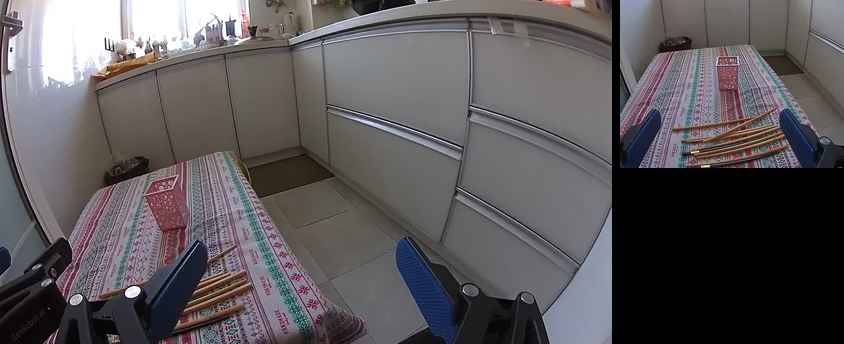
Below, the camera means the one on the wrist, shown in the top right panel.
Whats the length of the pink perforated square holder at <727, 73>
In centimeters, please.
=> 12.2 centimeters
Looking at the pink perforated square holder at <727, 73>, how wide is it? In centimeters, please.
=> 6.6 centimeters
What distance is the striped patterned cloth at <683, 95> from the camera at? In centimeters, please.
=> 50.8 centimeters
